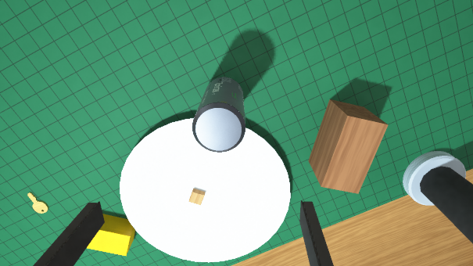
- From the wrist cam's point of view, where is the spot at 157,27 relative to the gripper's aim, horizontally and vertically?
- Left by 9.7 centimeters and up by 6.8 centimeters
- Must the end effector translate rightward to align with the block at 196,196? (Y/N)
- N
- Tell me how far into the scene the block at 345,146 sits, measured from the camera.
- 36.6 centimeters
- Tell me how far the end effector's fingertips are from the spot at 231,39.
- 29.8 centimeters
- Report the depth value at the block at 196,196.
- 45.5 centimeters
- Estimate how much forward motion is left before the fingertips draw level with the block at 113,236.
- 25.1 centimeters
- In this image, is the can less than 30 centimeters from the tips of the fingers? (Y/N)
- Y
